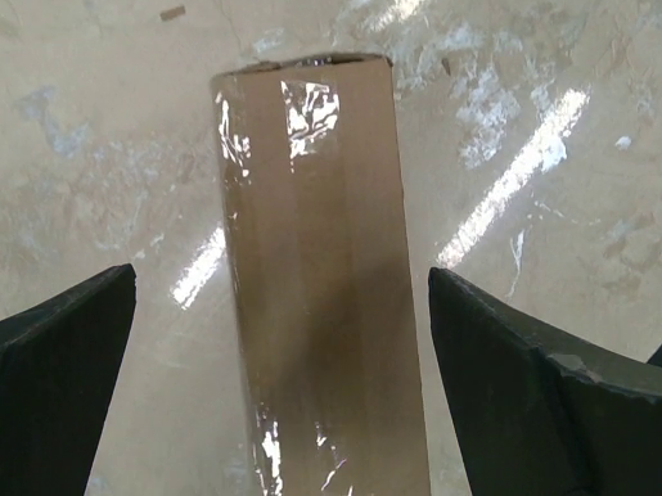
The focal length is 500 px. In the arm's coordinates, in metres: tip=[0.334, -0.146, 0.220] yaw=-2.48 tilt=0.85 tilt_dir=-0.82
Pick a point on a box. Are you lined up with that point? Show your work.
Box: at (307, 141)
Where the gripper would land if lowered vertically: (286, 267)
Error right in the picture ≈ 0.008 m
Error up in the picture ≈ 0.042 m
Picture right, in the arm's axes = (cos(yaw), sin(yaw)) = (cos(-2.48), sin(-2.48)) = (-0.789, -0.614)
Picture up, in the arm's axes = (-sin(yaw), cos(yaw)) = (0.614, -0.789)
Move = error right * picture right + error up * picture up = 0.008 * (-0.789, -0.614) + 0.042 * (0.614, -0.789) = (0.019, -0.038) m
New position = tip + move = (0.334, -0.146) + (0.019, -0.038) = (0.353, -0.184) m
Distance to move = sqrt(0.019^2 + (-0.038)^2) = 0.042 m
Lined up (within 0.02 m)? 0.042 >= 0.02, so no
